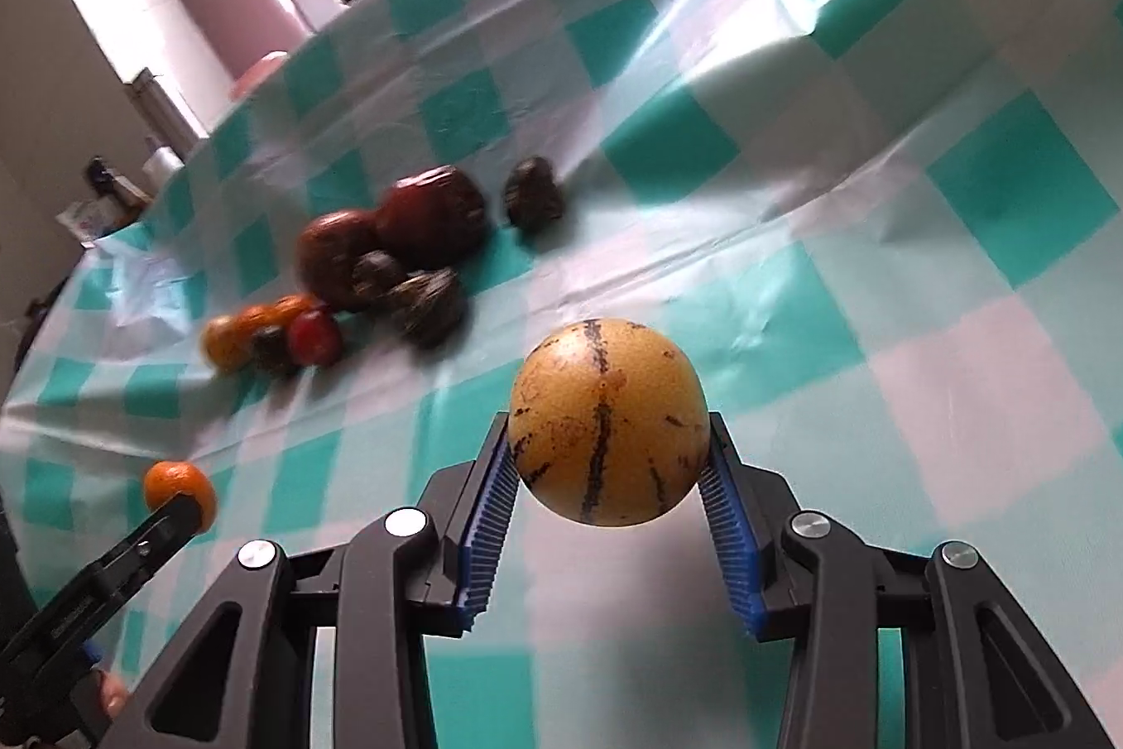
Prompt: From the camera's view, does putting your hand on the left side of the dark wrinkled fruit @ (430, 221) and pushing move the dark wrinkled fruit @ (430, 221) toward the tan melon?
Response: yes

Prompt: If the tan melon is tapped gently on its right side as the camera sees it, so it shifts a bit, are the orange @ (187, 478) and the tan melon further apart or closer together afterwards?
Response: closer together

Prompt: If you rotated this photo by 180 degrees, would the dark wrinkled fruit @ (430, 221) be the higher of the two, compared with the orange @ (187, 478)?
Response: no

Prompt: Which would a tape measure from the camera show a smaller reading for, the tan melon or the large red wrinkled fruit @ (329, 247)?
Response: the tan melon

